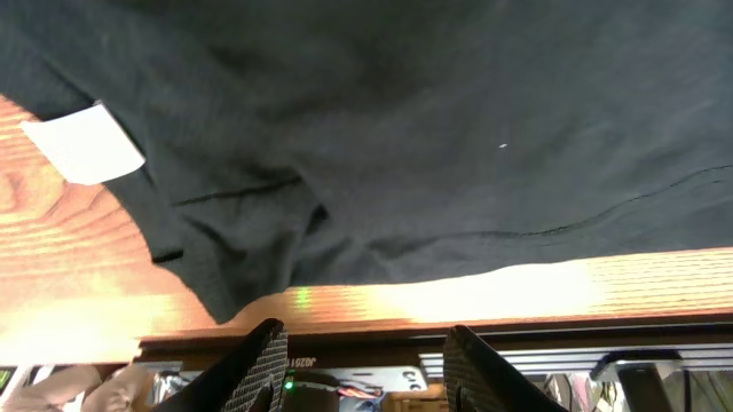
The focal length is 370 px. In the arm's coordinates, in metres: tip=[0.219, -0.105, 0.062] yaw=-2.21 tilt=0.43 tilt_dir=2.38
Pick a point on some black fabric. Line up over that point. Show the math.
Black fabric: at (424, 187)
Going straight down, the gripper lands at: (376, 151)
Gap right in the picture ~ 0.019 m
Gap up in the picture ~ -0.013 m
Picture right, in the arm's axes = (cos(yaw), sin(yaw)) = (cos(-2.21), sin(-2.21)) = (-0.597, -0.803)
Picture up, in the arm's axes = (-sin(yaw), cos(yaw)) = (0.803, -0.597)
Move = gap right * picture right + gap up * picture up = 0.019 * (-0.597, -0.803) + (-0.013) * (0.803, -0.597) = (-0.022, -0.007) m
Goal = tip + move = (0.219, -0.105) + (-0.022, -0.007) = (0.197, -0.112) m
Length of the move = sqrt((-0.022)**2 + (-0.007)**2) = 0.023 m
Lined up already (within 0.02 m)? 0.023 >= 0.02, so no
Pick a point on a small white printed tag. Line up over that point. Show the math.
Small white printed tag: at (83, 142)
Going straight down, the gripper lands at: (376, 151)
Gap right in the picture ~ -0.113 m
Gap up in the picture ~ 0.002 m
Picture right, in the arm's axes = (cos(yaw), sin(yaw)) = (cos(-2.21), sin(-2.21)) = (-0.597, -0.803)
Picture up, in the arm's axes = (-sin(yaw), cos(yaw)) = (0.803, -0.597)
Move = gap right * picture right + gap up * picture up = -0.113 * (-0.597, -0.803) + 0.002 * (0.803, -0.597) = (0.069, 0.090) m
Goal = tip + move = (0.219, -0.105) + (0.069, 0.090) = (0.288, -0.015) m
Length of the move = sqrt(0.069**2 + 0.090**2) = 0.113 m
Lined up already (within 0.02 m)? 0.113 >= 0.02, so no
